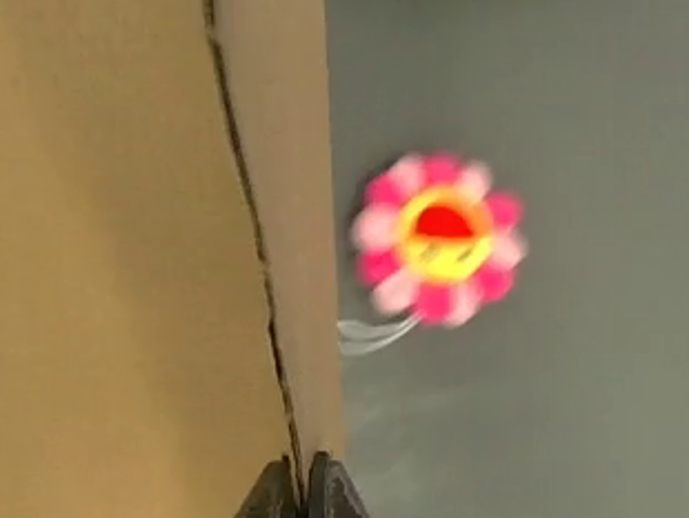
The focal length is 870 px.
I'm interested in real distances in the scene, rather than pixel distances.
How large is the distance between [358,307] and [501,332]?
0.065 m

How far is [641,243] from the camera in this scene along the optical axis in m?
0.400

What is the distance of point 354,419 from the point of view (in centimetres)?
37.0

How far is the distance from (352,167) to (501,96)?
0.074m

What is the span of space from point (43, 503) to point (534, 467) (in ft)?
0.768

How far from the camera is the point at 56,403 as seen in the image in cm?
19.7

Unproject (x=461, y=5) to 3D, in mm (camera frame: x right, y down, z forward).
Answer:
(50, -108, 390)

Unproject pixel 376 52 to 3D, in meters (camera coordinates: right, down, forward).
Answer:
(0.014, -0.087, 0.381)

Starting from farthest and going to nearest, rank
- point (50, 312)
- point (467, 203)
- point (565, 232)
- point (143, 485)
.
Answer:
point (565, 232)
point (467, 203)
point (143, 485)
point (50, 312)

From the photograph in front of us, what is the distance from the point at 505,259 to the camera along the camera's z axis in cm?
36.9

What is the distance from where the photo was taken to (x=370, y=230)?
362mm

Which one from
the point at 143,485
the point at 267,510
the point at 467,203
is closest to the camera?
the point at 267,510

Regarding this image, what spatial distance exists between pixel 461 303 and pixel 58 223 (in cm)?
22.6

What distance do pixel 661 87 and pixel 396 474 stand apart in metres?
0.211

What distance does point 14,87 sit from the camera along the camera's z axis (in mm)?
149

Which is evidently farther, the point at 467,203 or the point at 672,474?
the point at 672,474

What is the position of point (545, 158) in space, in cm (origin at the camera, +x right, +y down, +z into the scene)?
(8.9, -4.3, 39.3)

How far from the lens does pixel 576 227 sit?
15.52 inches

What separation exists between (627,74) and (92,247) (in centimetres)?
30.4

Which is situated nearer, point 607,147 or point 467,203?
point 467,203

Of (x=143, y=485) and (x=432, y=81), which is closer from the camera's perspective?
(x=143, y=485)

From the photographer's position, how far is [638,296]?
398 millimetres

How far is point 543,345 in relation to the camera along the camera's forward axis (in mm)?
389
